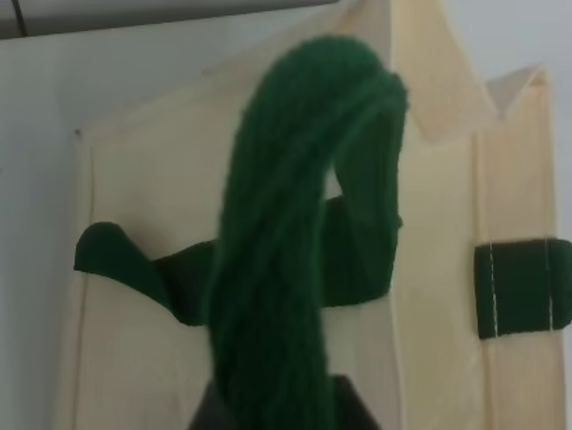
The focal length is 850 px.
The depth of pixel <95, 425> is 42.6 centimetres.
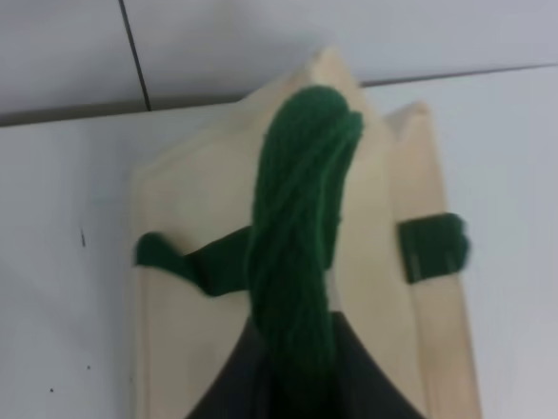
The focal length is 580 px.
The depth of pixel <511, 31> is 49.9 centimetres.
